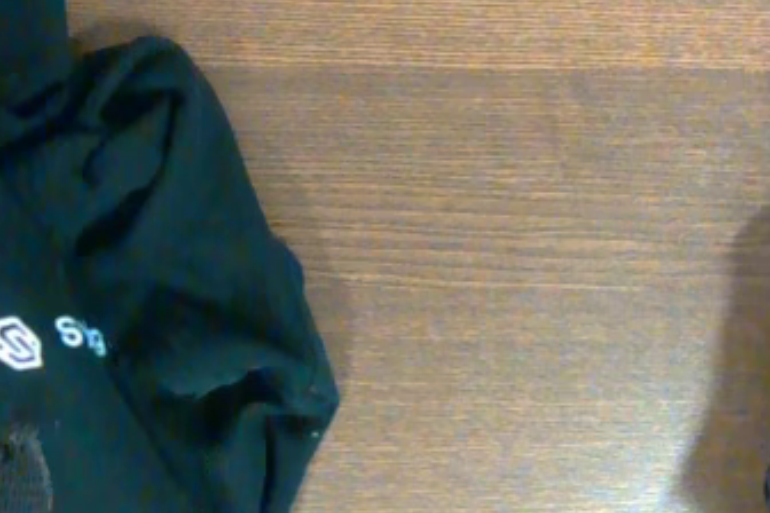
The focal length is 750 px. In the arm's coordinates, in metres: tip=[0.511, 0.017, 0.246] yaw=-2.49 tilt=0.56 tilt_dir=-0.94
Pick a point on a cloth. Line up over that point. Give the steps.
Cloth: at (79, 296)
Going straight down, the gripper lands at: (405, 320)
Gap right in the image: about -0.131 m
Gap up in the image: about 0.012 m
Image right, in the arm's axes = (cos(yaw), sin(yaw)) = (cos(-2.49), sin(-2.49)) = (-0.795, -0.606)
Image up, in the arm's axes = (-sin(yaw), cos(yaw)) = (0.606, -0.795)
Move = gap right * image right + gap up * image up = -0.131 * (-0.795, -0.606) + 0.012 * (0.606, -0.795) = (0.111, 0.070) m
Target = tip + move = (0.511, 0.017) + (0.111, 0.070) = (0.622, 0.087) m
Length of the move = sqrt(0.111^2 + 0.070^2) = 0.131 m
Lined up before the move (within 0.02 m)? 0.131 >= 0.02, so no
